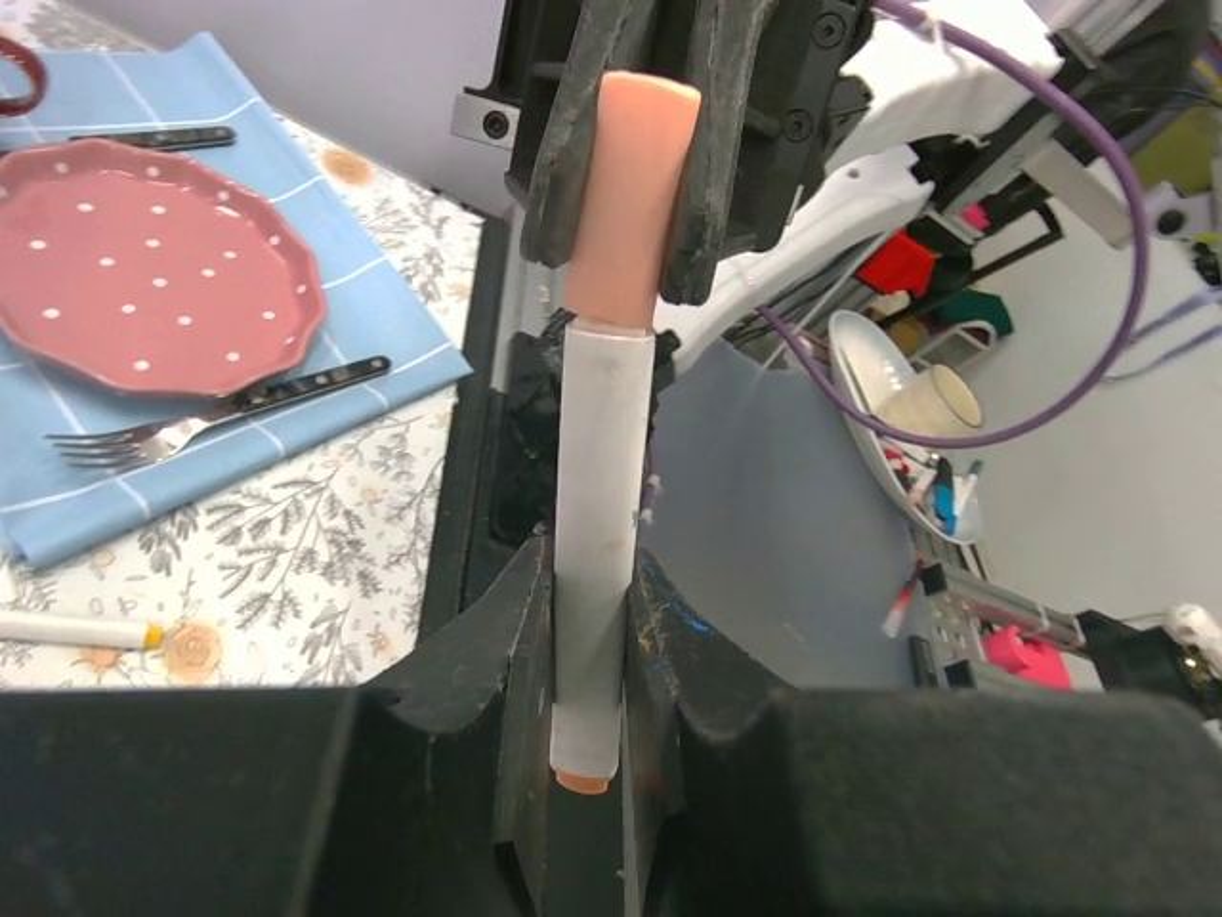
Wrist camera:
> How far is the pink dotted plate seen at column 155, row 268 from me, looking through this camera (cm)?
46.1 cm.
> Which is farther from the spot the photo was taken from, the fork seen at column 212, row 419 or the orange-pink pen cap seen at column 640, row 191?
The fork.
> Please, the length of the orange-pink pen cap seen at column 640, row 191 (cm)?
3.1 cm.
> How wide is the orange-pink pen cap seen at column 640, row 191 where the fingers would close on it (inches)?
0.4 in.
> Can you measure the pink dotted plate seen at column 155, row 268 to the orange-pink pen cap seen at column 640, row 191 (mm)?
472 mm.
